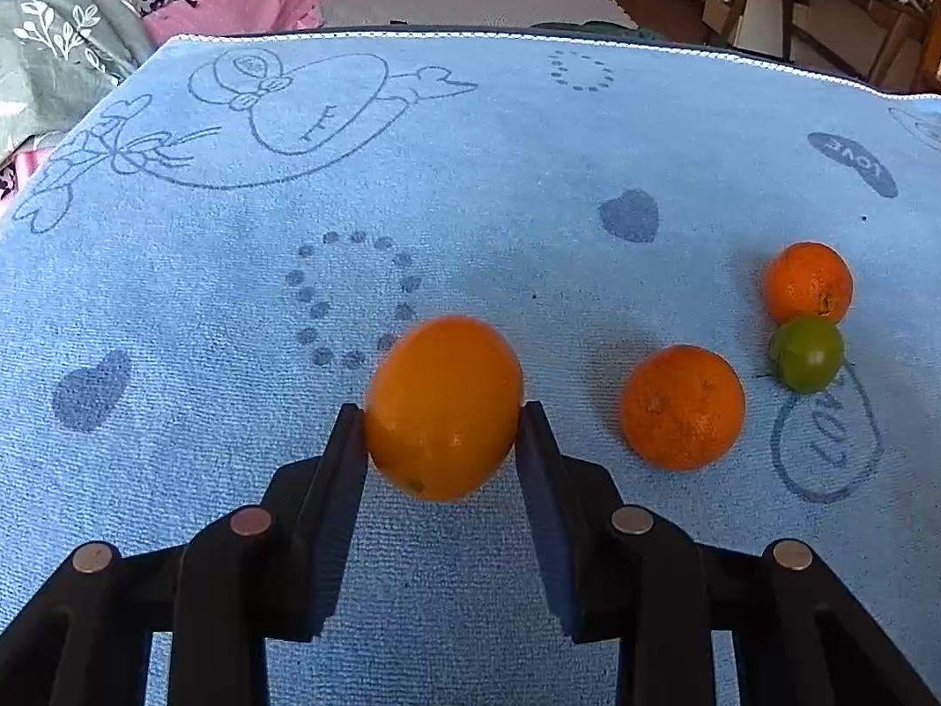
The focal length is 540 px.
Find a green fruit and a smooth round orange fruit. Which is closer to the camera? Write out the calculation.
Green fruit: at (806, 348), depth ≈ 16.1 cm
Smooth round orange fruit: at (444, 399), depth ≈ 11.0 cm
Depths: 11.0 < 16.1
Answer: smooth round orange fruit
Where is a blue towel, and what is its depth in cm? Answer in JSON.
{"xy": [209, 272], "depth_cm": 20.5}
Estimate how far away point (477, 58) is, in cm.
36.0
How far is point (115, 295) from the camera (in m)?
0.19
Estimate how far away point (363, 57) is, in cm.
35.0
